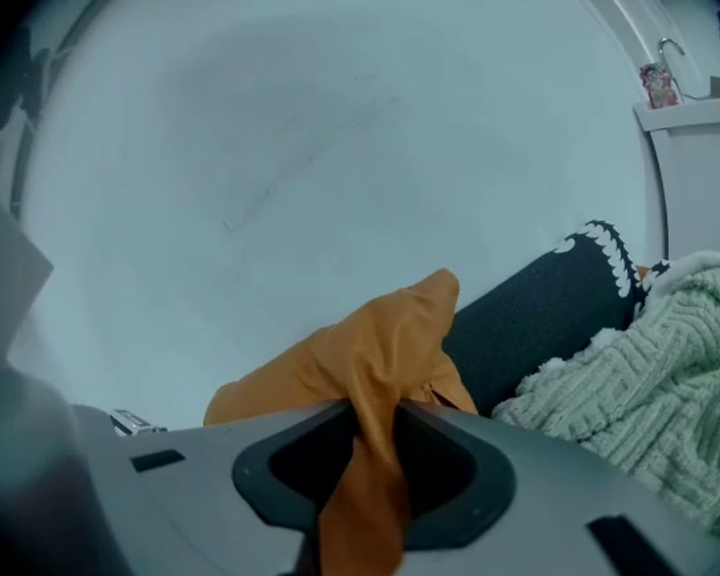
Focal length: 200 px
How far is point (x=540, y=262) from where the picture was taken?
=> 24 cm
How far is point (x=482, y=234) from where the picture was taken?
=> 25 cm
How far is point (x=342, y=221) from where the picture was taken?
=> 26 cm
How far is point (x=299, y=254) from where the picture was taken?
=> 28 cm
How far is point (x=283, y=221) from where the picture was taken?
=> 27 cm
How far is point (x=352, y=180) from where the picture was taken?
=> 25 cm
How far off is point (x=558, y=212) from whoever took this picture?
=> 23 cm
